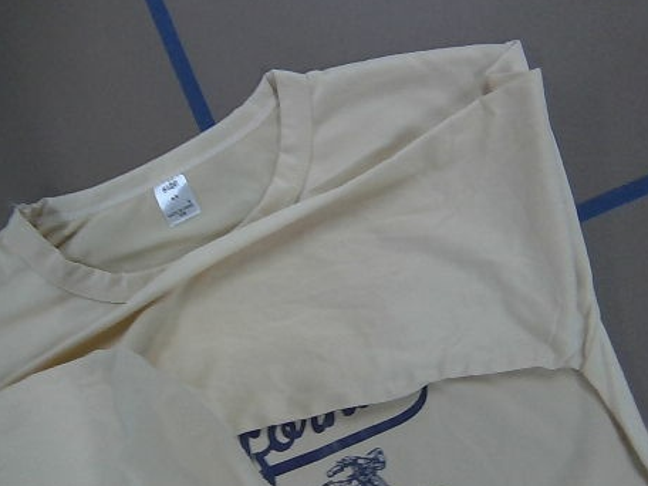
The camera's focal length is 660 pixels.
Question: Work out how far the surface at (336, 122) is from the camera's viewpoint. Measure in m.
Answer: 0.384 m

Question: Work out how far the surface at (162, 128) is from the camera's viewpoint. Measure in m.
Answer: 0.391 m

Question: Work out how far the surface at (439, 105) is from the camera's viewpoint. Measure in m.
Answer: 0.382 m

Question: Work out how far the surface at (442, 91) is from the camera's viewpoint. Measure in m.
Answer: 0.382 m

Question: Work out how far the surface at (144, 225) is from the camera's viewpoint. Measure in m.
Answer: 0.388 m

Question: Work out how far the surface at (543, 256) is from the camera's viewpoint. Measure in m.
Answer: 0.370 m

